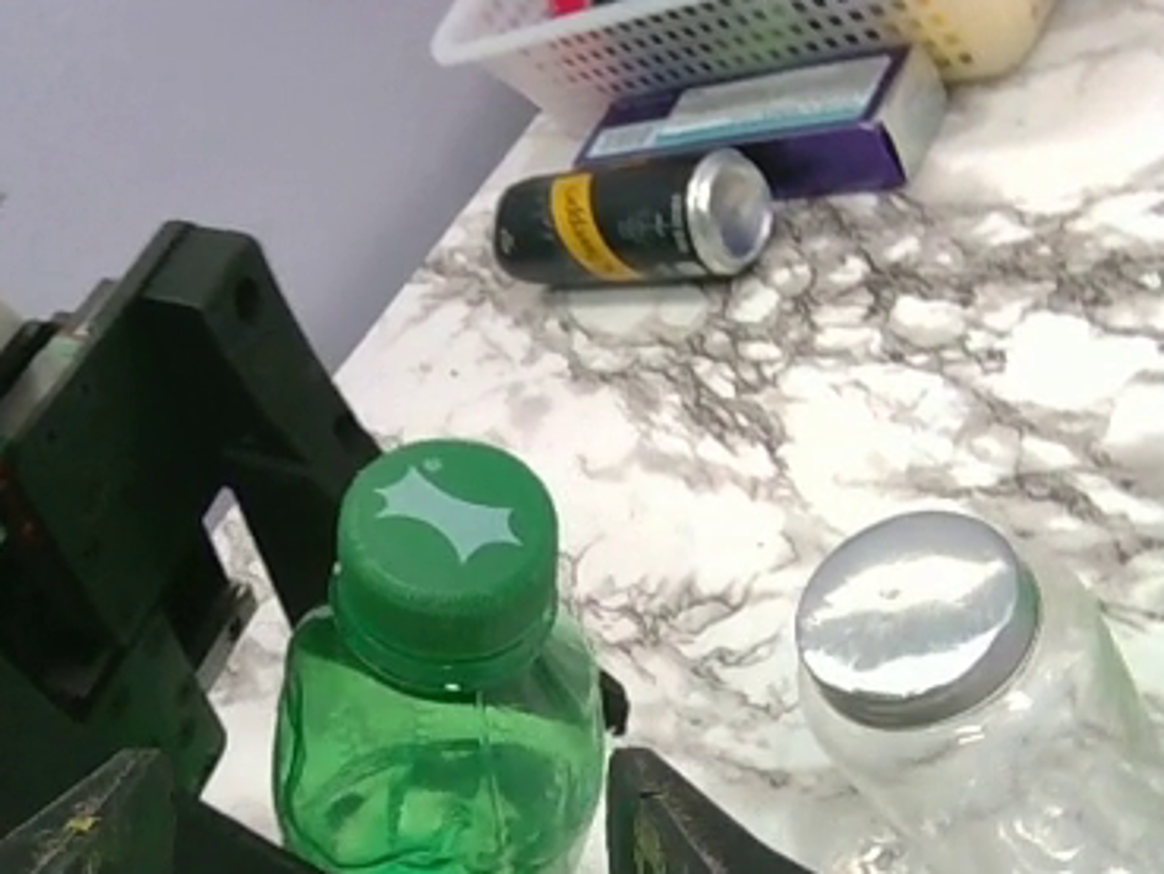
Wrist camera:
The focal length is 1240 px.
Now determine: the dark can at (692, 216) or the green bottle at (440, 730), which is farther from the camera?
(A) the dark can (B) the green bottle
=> A
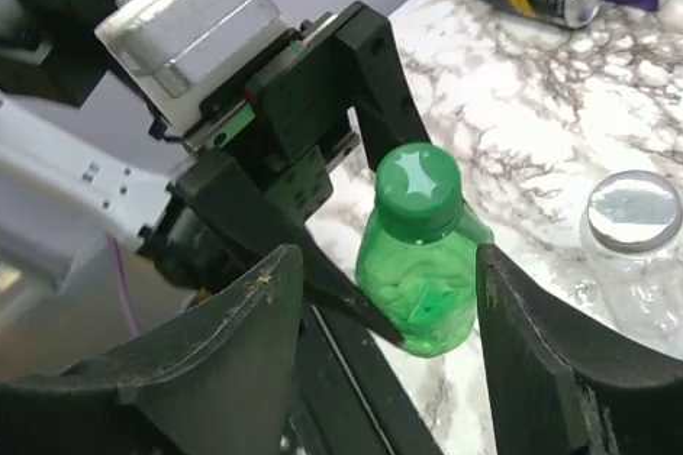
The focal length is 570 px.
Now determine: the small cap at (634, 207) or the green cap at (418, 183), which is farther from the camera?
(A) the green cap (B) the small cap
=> B
